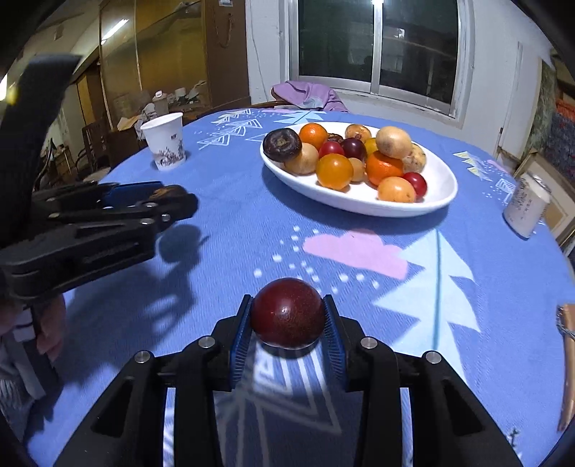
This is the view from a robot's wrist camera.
Grasp planning: width of the dark red plum located at (x=288, y=313)? -> 37 millimeters.
The dark red plum located at (x=288, y=313) is how far from the camera? -> 100 millimeters.
